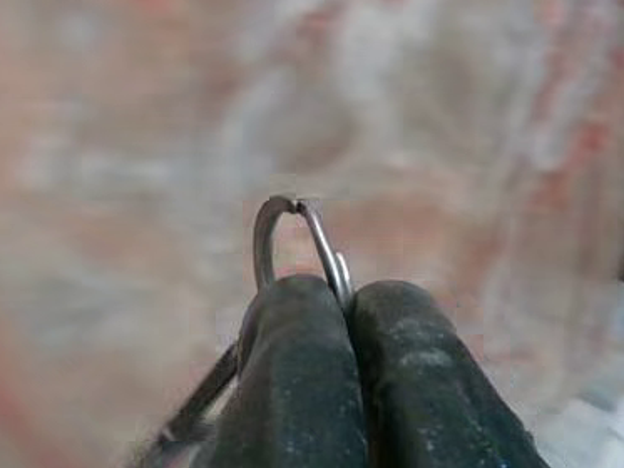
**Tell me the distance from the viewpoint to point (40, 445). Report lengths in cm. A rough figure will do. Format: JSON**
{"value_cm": 25}

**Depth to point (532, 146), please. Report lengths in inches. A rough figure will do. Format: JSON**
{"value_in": 21}

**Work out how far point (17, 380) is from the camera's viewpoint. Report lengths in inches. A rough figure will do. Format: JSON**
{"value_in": 9}

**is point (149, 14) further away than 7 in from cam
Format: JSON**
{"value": true}

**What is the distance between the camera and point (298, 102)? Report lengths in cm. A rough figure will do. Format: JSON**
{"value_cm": 30}

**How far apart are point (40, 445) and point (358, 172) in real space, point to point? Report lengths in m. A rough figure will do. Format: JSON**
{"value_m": 0.20}

